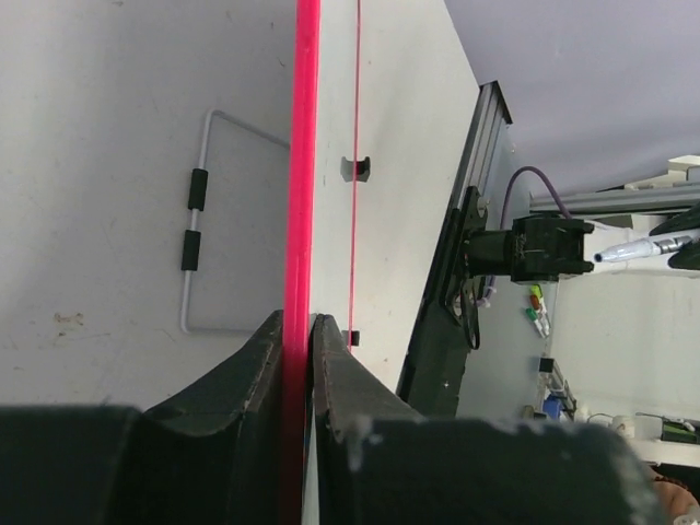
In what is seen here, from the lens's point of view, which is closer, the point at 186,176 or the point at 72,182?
the point at 72,182

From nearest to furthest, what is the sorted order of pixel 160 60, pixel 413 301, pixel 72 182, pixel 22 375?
pixel 22 375 → pixel 72 182 → pixel 160 60 → pixel 413 301

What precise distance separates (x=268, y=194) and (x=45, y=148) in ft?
0.534

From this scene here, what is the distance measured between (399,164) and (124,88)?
32.8 centimetres

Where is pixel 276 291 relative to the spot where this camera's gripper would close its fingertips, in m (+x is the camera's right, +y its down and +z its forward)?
(-0.043, 0.004, 0.223)

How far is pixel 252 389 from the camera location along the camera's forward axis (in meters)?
0.083

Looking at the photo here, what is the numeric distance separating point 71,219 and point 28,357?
0.074 metres

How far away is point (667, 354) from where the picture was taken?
2.200 m

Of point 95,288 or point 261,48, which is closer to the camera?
point 95,288

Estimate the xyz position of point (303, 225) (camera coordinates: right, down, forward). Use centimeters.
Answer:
(-1.1, -0.9, 11.1)

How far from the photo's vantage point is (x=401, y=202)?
1.768 ft

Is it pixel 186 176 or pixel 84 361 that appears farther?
pixel 186 176

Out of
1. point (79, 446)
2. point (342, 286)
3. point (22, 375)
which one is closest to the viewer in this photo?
point (79, 446)

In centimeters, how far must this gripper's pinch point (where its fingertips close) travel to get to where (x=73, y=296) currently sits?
16.1

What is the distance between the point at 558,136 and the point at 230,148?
69.6 centimetres

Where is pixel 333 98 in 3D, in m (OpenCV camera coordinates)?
(-0.016, -0.148, 0.430)

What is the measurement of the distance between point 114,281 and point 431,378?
42.4 centimetres

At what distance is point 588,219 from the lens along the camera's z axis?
3.034 ft

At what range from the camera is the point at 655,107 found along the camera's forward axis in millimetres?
753

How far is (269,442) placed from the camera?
8.6cm

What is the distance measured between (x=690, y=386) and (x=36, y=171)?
2514 mm

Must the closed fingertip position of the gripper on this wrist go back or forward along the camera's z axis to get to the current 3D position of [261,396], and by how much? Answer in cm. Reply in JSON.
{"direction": "back", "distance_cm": 6.6}

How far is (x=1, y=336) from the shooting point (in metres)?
0.213

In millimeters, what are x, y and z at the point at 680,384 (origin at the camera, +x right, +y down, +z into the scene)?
(1416, 524, 2107)

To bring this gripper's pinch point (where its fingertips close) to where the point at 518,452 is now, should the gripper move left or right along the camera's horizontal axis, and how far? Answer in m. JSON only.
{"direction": "right", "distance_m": 0.027}

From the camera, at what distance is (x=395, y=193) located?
0.526 m

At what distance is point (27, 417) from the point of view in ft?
0.107
